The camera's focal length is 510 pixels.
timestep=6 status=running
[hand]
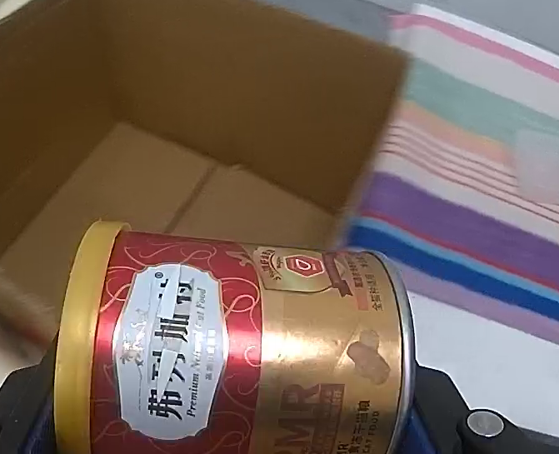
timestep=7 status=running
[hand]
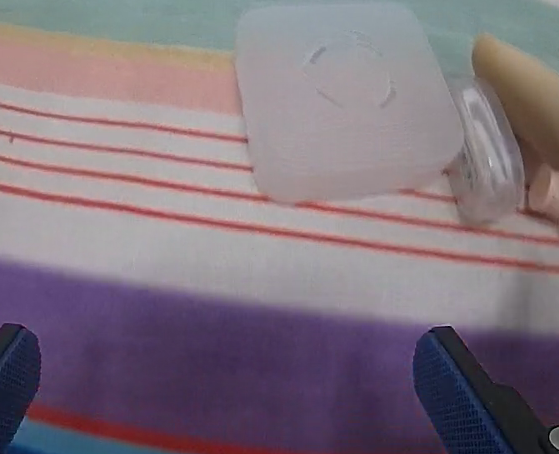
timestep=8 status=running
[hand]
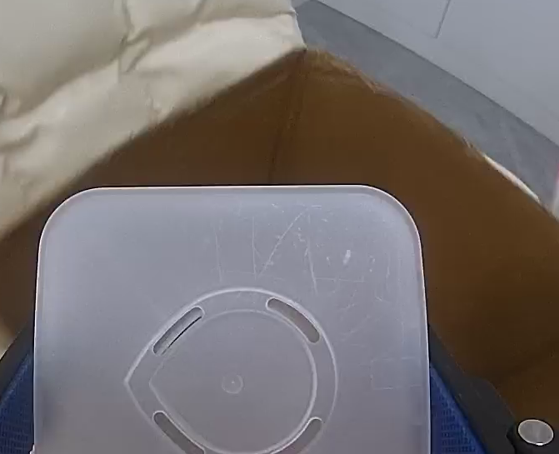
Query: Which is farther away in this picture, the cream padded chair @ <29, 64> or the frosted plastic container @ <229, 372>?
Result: The cream padded chair.
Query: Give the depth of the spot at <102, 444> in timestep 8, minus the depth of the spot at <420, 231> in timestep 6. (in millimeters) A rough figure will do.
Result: -395 millimeters.
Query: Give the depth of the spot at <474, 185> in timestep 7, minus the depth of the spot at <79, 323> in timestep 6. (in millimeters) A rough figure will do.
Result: 104 millimeters.
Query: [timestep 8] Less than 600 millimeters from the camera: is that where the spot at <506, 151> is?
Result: Nope.
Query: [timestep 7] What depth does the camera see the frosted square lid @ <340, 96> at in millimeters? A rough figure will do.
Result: 187 millimeters.
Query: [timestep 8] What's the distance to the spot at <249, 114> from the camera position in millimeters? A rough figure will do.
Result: 363 millimeters.
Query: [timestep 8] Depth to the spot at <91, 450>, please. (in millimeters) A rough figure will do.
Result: 90 millimeters.
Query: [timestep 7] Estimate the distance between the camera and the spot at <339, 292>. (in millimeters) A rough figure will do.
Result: 188 millimeters.
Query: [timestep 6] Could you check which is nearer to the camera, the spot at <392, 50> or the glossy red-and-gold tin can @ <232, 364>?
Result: The glossy red-and-gold tin can @ <232, 364>.
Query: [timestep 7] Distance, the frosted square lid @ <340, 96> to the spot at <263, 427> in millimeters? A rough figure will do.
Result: 123 millimeters.
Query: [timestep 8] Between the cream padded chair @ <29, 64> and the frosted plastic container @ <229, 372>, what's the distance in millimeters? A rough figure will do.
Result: 366 millimeters.
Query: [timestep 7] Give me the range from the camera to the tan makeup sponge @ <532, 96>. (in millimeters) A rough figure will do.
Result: 168 millimeters.
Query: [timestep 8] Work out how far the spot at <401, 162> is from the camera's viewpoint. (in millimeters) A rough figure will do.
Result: 363 millimeters.
